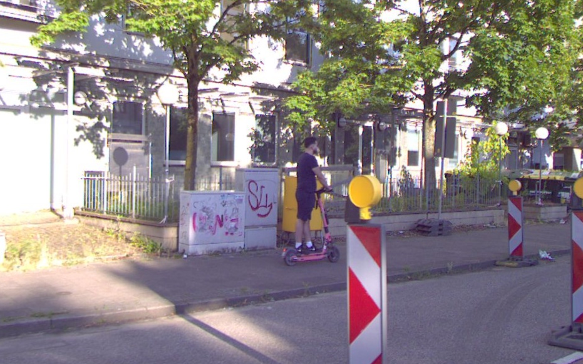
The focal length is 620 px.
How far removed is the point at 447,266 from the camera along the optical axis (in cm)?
1026

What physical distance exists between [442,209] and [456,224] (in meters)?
1.27

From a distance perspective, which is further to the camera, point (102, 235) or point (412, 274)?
point (102, 235)

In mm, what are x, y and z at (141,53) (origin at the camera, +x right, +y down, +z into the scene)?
(-3822, -3156, 15602)

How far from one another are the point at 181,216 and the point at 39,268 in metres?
2.53

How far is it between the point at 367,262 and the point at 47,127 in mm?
8221

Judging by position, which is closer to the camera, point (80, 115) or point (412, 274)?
point (412, 274)

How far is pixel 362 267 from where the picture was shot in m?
9.52

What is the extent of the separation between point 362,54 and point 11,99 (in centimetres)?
1068

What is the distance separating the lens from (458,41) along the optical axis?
17703 mm

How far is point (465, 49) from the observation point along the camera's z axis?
17.8m

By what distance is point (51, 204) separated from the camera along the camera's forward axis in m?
14.0

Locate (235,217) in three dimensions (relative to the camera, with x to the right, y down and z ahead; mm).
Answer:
(-964, 576, 10519)

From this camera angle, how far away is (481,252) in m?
11.6

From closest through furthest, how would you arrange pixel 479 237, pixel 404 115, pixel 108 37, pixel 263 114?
1. pixel 479 237
2. pixel 108 37
3. pixel 263 114
4. pixel 404 115

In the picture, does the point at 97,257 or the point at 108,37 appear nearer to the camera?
the point at 97,257

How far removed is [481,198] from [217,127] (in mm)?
8625

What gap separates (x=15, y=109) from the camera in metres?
13.4

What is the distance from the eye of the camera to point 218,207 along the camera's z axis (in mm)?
10286

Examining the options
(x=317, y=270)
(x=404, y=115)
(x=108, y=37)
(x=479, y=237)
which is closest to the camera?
(x=317, y=270)

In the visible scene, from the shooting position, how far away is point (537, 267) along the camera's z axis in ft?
34.7

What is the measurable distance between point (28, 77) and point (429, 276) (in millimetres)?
9611

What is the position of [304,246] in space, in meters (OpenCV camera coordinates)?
(0.19, 0.96, 9.75)
